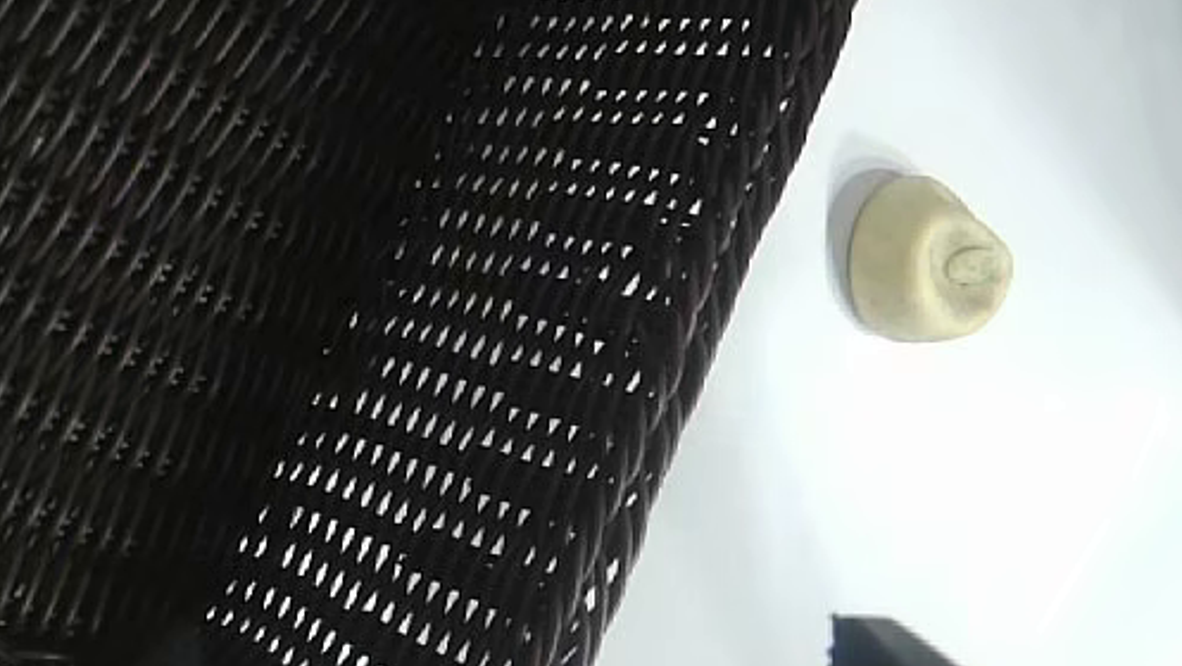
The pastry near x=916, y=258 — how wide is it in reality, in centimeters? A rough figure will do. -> 6 centimeters
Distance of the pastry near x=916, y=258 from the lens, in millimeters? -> 422 millimeters
